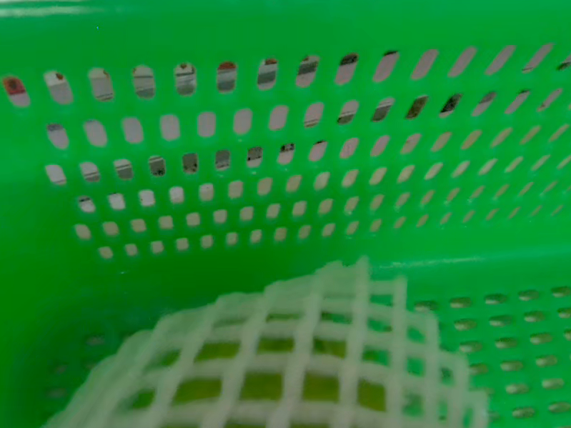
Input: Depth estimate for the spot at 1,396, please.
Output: Approx. 12.3 centimeters
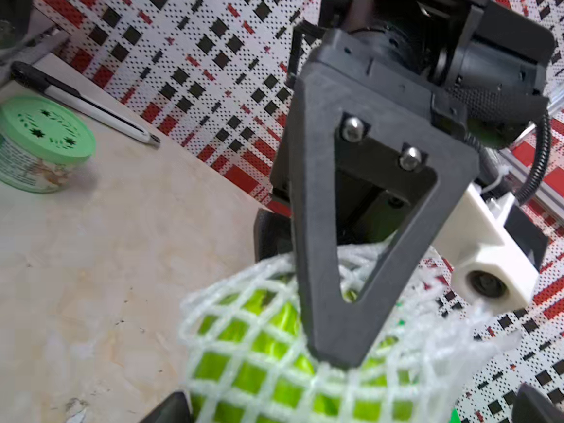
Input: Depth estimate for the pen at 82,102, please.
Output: Approx. 46.3 centimeters
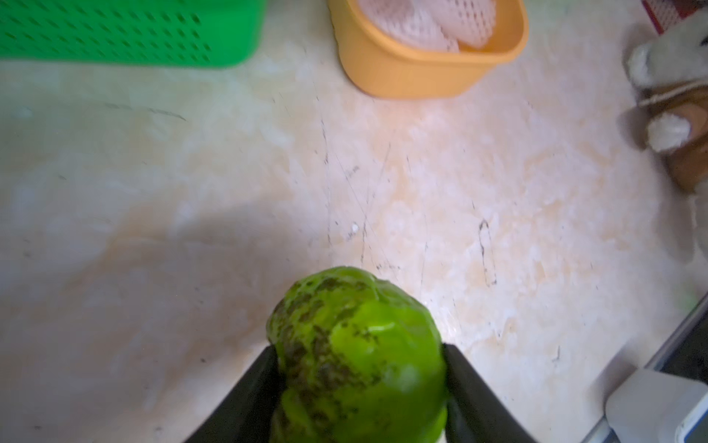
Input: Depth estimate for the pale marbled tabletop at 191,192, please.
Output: Approx. 17.6 centimeters
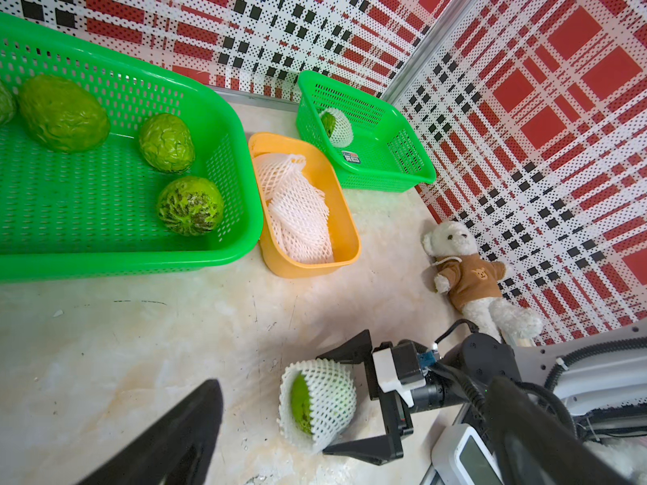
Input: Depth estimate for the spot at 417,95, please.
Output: Approx. 81.1 centimeters
